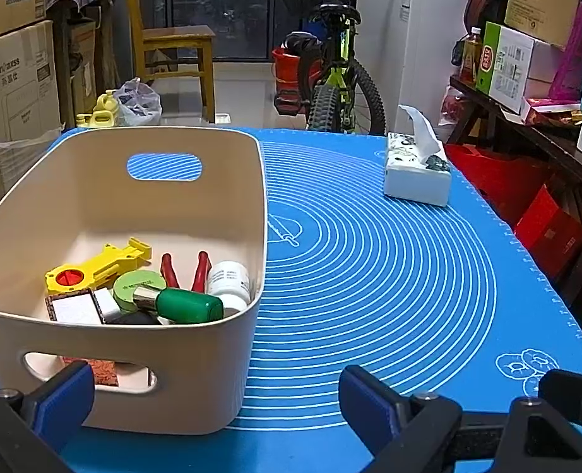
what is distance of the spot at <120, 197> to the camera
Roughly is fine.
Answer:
19in
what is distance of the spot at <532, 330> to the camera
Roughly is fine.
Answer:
17in
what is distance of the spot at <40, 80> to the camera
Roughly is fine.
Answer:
44in
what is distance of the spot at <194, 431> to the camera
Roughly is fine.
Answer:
11in
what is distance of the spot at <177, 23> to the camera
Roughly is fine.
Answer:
118in
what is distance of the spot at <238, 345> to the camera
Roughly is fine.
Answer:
10in
